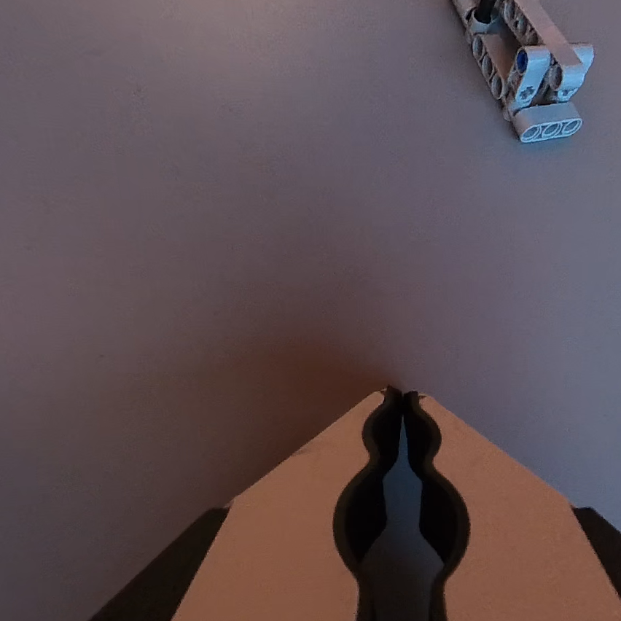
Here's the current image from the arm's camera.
Please tell me the depth of the grey table at <15, 127> as seen from the camera. Answer in millimetres. Format: JSON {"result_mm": 183}
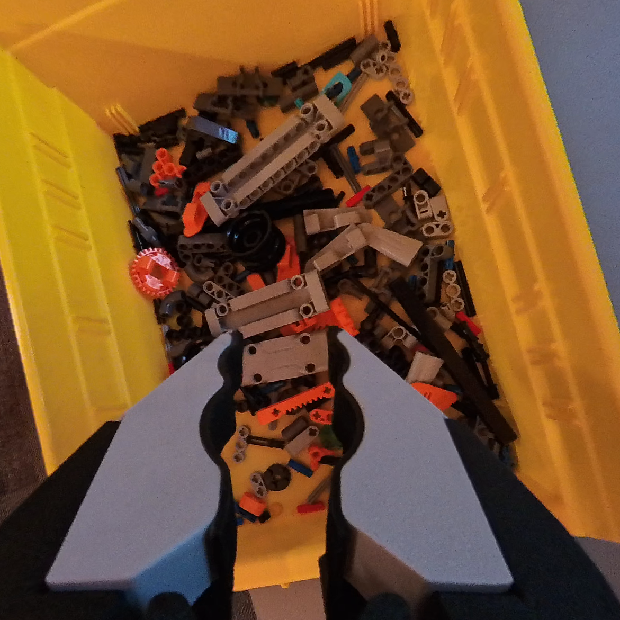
Please tell me the depth of the orange toothed rack at <292, 402> as seen from the camera. Answer in millimetres. Format: JSON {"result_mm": 238}
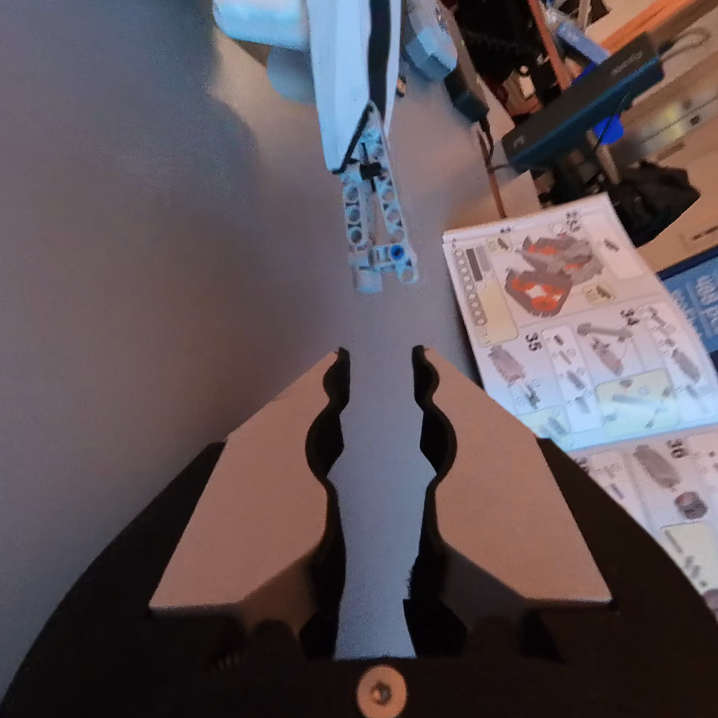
Please tell me the depth of the point at <321, 554> as seen from the camera. Answer in millimetres. Format: JSON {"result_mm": 69}
